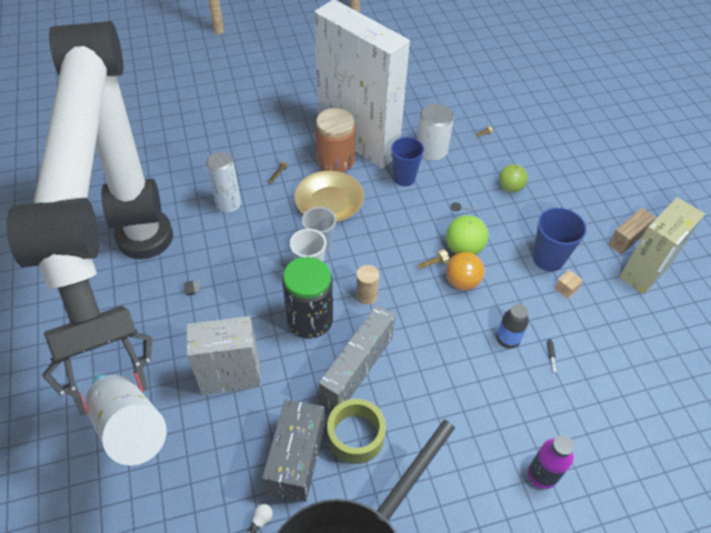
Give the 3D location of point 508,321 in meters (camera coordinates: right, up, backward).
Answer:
(0.271, -0.098, -1.187)

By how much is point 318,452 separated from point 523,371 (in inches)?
15.69

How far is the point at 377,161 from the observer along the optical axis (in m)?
1.502

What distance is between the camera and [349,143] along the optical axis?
1433mm

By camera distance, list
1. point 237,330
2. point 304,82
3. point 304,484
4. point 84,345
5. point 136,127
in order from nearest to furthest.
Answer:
point 84,345 < point 304,484 < point 237,330 < point 136,127 < point 304,82

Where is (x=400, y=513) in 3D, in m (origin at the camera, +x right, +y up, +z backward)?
(0.071, -0.392, -1.059)

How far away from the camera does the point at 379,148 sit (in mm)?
1465

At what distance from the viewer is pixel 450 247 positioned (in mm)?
1339

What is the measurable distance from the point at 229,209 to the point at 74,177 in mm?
492

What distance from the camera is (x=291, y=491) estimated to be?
1036 mm

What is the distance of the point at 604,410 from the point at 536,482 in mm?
195

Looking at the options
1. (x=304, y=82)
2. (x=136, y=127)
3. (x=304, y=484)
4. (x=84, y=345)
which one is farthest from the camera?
(x=304, y=82)

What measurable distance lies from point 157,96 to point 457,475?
3.749 feet

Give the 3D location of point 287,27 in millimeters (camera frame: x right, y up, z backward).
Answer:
(-186, 651, -1817)

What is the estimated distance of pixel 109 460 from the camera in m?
1.103

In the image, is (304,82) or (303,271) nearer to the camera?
(303,271)

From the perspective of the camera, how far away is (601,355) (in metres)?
1.233

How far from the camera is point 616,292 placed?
51.84 inches

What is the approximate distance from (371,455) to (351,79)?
75.7cm

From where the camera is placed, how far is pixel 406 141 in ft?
4.729

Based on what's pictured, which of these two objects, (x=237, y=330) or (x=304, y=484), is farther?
(x=237, y=330)

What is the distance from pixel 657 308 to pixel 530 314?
9.84 inches
